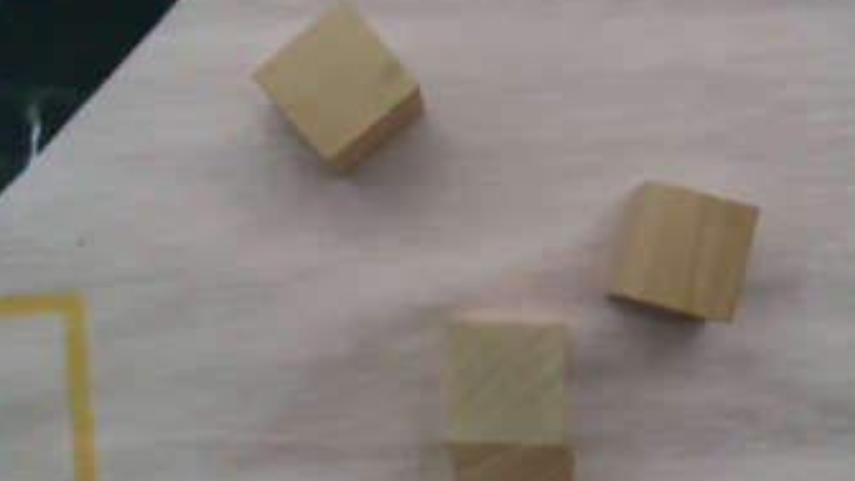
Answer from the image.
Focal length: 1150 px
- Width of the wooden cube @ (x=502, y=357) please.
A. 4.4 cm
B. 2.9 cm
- B
